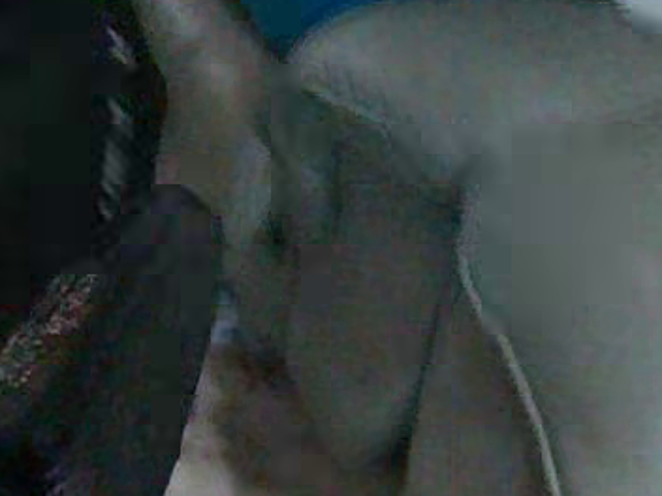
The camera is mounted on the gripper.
(1) If you measured straight from pixel <170, 427> to pixel <117, 376> with a ruler, what would you get?
[A] 0.039 m [B] 0.020 m [C] 0.075 m
Solution: [B]
(2) If you measured straight from pixel <461, 141> to pixel <228, 403> with a ruler, what would you get?
[A] 2.220 m [B] 0.577 m [C] 0.294 m [D] 1.131 m
Solution: [B]
(3) If you measured straight from pixel <49, 365> to pixel <217, 47> with a ruler, what would you get?
[A] 1.611 m [B] 0.400 m [C] 0.803 m [D] 0.199 m
Solution: [C]
(4) If I'm looking through this camera, how far away is pixel <49, 365>?
[A] 0.044 m [B] 0.068 m
Solution: [B]
(5) Check: pixel <228, 403> nearer than 0.5 m to camera?
[A] Yes [B] No
Solution: [B]
(6) How far is pixel <117, 376> from me, looking through this camera?
[A] 0.072 m [B] 0.150 m
Solution: [A]
